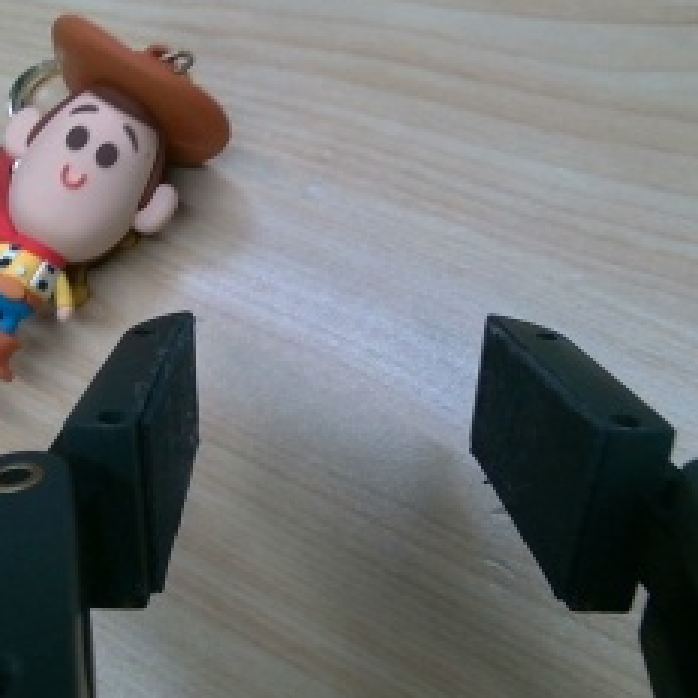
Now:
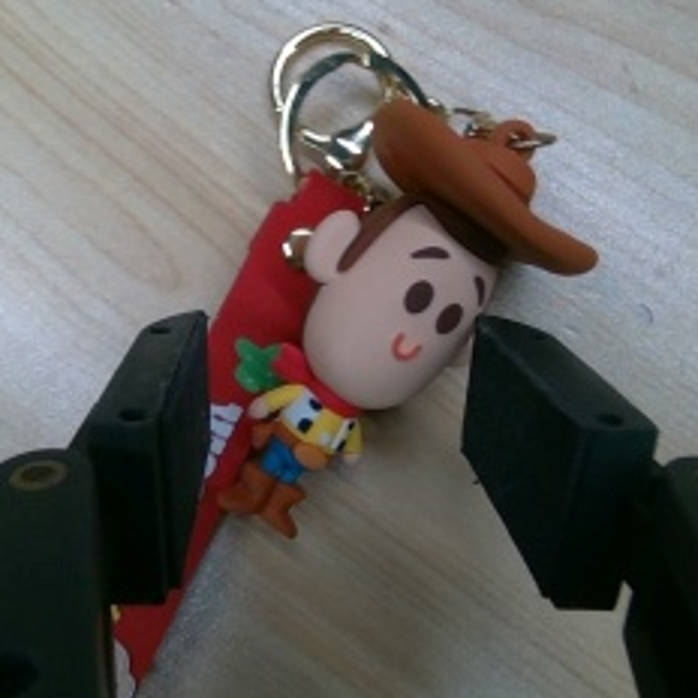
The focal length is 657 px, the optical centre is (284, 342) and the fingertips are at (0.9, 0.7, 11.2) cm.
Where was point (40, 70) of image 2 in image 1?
out of view
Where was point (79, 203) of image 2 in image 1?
out of view
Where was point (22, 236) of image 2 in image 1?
out of view
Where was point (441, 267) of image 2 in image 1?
[94, 117]
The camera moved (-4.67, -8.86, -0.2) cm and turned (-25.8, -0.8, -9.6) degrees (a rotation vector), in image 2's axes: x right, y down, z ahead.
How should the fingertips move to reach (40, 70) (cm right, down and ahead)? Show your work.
In image 1: out of view, so can't triangulate
Estimated depth ≈ 12.6 cm
Right of the camera = (x - centre x) · depth / focal length = (40 - 284) · 12.6 / 657 = -4.7 cm
Down from the camera = (y - centre y) · depth / focal length = (70 - 342) · 12.6 / 657 = -5.2 cm
Offset = (right, down, depth) - fingertips = (-4.7, -5.2, 12.6) - (0.9, 0.7, 11.2) = (-5.6, -5.9, 1.4) cm
If I closed now, would that point be between the fingertips? no
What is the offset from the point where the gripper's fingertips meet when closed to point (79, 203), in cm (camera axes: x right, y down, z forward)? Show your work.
In image 1: out of view, so can't triangulate
Estimated depth ≈ 12.6 cm
Right of the camera = (x - centre x) · depth / focal length = (79 - 284) · 12.6 / 657 = -3.9 cm
Down from the camera = (y - centre y) · depth / focal length = (203 - 342) · 12.6 / 657 = -2.7 cm
Offset = (right, down, depth) - fingertips = (-3.9, -2.7, 12.6) - (0.9, 0.7, 11.2) = (-4.8, -3.4, 1.4) cm
If I closed now, would that point be between the fingertips? no
